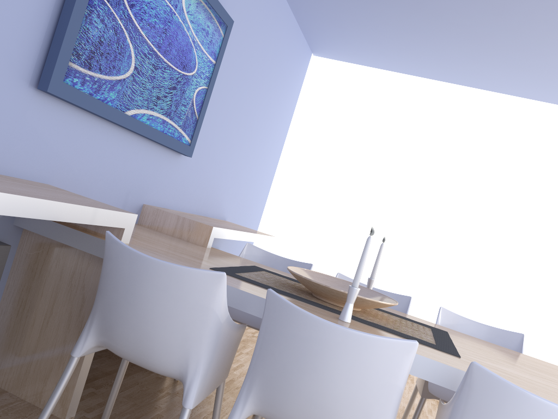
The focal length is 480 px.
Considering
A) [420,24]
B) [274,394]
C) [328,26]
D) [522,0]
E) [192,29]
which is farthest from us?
[328,26]

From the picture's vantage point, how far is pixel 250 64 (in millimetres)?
3623

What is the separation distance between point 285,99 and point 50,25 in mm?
2899

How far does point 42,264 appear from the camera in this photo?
6.47 feet

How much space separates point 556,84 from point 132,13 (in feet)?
11.2

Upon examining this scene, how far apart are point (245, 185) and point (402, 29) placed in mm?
1801

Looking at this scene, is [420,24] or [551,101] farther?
[551,101]

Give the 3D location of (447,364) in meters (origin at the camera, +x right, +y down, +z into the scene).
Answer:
(0.52, 0.48, 1.49)

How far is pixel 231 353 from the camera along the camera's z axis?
1699 mm

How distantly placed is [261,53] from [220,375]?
2761 millimetres

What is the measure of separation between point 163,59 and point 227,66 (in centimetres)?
88

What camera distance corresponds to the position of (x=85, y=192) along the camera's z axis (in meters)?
2.31

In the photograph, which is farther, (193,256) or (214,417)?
(193,256)

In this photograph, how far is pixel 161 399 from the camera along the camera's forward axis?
2.31 metres

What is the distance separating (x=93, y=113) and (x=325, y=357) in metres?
1.49

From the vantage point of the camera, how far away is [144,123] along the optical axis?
8.13 ft

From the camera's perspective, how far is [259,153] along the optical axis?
4.32 metres

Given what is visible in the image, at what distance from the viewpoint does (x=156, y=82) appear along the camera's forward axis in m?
2.47

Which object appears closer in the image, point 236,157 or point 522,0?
point 522,0

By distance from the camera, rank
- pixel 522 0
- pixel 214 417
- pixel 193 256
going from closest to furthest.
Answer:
1. pixel 214 417
2. pixel 193 256
3. pixel 522 0

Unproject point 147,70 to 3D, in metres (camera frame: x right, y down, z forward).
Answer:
(-0.65, -0.68, 2.38)

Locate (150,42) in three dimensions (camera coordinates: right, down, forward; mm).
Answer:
(-621, -808, 2337)

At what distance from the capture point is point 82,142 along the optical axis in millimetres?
2197
